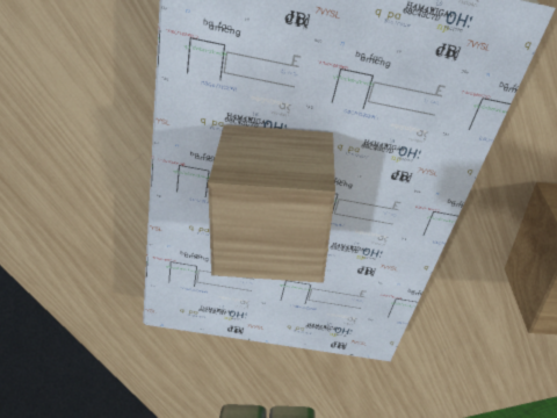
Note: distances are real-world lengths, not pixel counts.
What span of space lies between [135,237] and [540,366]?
10.25 inches

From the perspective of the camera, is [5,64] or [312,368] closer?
[5,64]

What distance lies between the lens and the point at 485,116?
22.2 centimetres

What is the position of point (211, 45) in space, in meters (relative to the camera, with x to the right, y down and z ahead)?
(-0.024, -0.060, 0.212)

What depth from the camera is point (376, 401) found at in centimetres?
38.6

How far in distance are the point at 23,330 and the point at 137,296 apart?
437 mm

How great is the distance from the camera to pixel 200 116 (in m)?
0.23

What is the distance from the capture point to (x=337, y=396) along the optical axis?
0.39 metres

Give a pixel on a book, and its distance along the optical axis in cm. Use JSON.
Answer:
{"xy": [390, 138], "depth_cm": 23.1}

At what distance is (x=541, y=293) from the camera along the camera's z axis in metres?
0.26

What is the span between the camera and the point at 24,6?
0.24m

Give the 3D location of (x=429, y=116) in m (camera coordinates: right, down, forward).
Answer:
(0.060, -0.037, 0.224)

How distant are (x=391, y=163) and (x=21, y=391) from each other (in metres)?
0.58

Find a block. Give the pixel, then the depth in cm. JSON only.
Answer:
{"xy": [272, 203], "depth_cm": 19.9}

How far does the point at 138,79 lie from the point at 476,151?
0.484ft

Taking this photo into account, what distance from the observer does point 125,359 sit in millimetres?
372

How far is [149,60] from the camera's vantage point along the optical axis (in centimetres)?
24.8
